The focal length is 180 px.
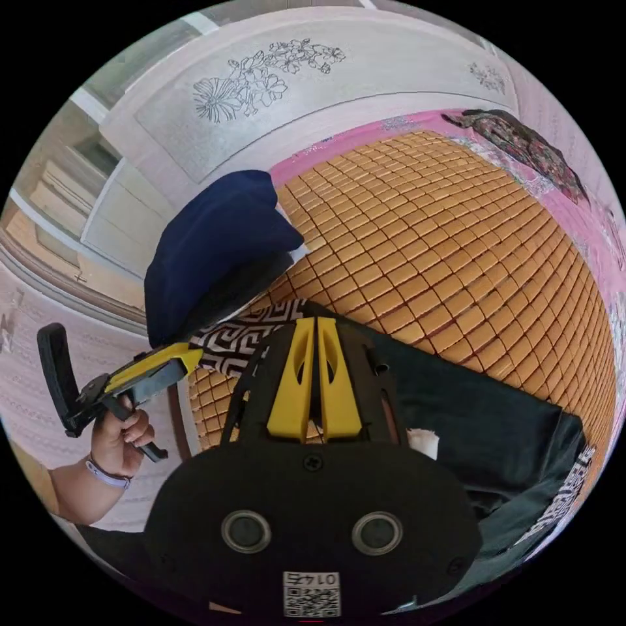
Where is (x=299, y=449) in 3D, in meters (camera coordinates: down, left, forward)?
(0.040, 0.004, 0.047)

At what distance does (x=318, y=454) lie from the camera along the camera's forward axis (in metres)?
0.046

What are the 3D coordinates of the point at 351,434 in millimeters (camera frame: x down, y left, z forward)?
(41, -14, 57)

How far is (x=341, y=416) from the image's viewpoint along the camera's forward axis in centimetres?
6.3

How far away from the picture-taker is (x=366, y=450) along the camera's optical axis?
1.82 inches

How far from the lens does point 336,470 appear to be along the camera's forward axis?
0.138 feet

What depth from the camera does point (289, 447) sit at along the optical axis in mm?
48

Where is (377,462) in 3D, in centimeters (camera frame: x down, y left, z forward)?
(4.3, -1.9, 4.3)

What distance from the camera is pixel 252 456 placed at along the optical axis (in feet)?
0.148

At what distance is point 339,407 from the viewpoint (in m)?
0.066

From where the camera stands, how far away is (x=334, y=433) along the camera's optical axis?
0.058 m

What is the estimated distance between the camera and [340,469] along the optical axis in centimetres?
4.2
